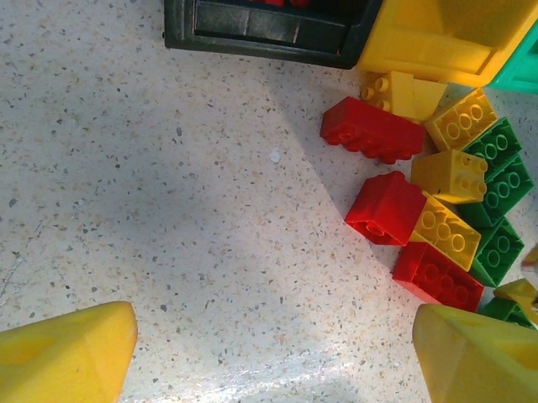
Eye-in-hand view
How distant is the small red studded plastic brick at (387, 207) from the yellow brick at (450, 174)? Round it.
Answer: 2in or so.
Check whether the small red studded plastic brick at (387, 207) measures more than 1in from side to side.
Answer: yes
